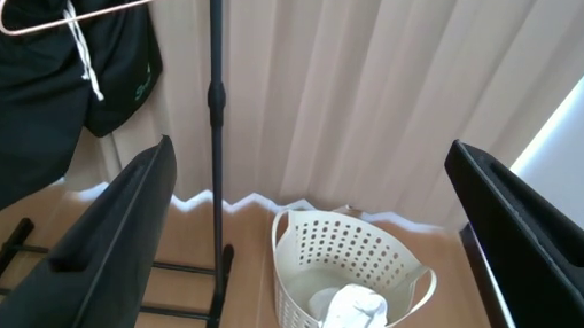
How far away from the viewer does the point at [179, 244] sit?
About 142.6 cm.
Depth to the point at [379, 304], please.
About 100.5 cm.
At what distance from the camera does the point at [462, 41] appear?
About 105.9 cm.
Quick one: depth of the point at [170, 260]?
About 137.0 cm.
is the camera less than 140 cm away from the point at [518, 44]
Yes.
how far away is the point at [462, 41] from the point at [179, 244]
About 120.0 cm.
